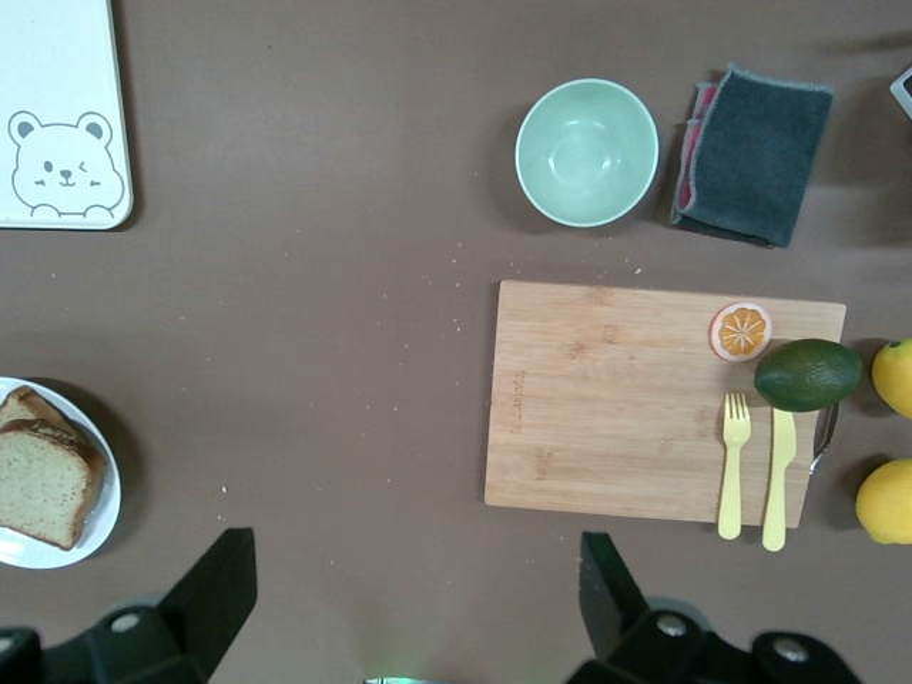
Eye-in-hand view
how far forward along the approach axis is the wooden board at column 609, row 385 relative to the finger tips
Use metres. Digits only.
0.379
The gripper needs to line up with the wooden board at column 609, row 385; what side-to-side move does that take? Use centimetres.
16.2 right
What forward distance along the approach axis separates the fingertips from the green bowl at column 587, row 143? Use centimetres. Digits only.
35.5
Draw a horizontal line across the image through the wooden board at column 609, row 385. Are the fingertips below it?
yes
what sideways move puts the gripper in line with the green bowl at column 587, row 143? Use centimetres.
12.9 right
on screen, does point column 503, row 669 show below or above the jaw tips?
below
